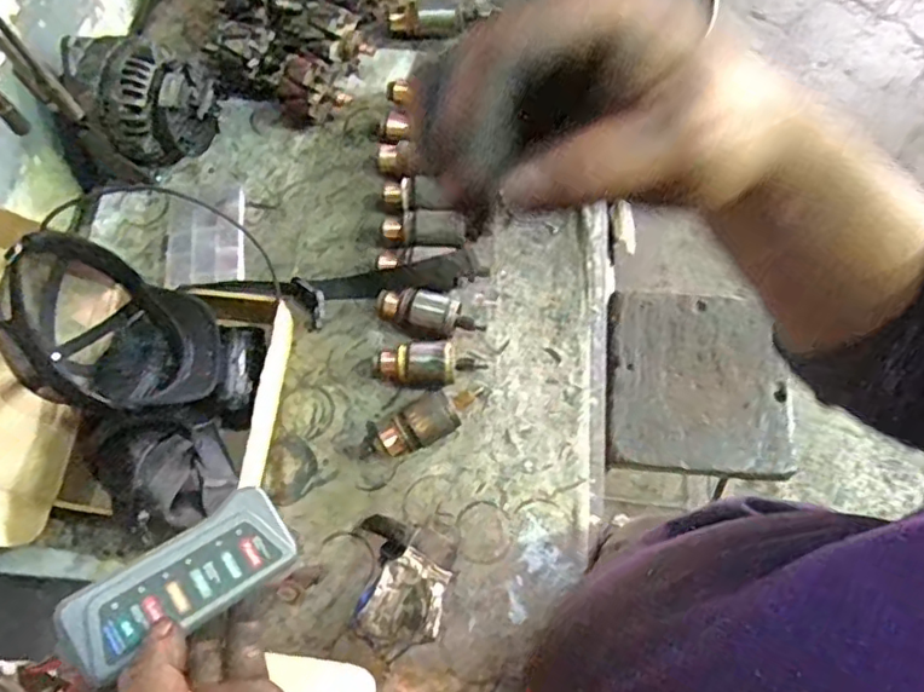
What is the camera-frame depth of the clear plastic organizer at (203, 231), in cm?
93.9
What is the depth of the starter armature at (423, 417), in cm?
82.1
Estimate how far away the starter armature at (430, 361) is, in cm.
87.1
